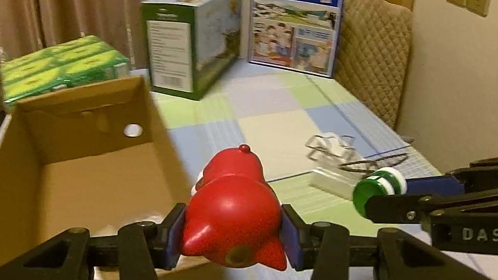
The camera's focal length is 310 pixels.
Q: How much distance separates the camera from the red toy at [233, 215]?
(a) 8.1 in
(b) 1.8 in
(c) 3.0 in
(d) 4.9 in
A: d
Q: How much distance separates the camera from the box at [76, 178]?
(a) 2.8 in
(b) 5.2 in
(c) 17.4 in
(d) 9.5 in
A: c
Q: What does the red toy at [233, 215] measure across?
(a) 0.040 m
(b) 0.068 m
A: a
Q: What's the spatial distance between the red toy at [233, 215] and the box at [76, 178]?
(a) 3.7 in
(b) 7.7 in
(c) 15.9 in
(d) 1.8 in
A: c
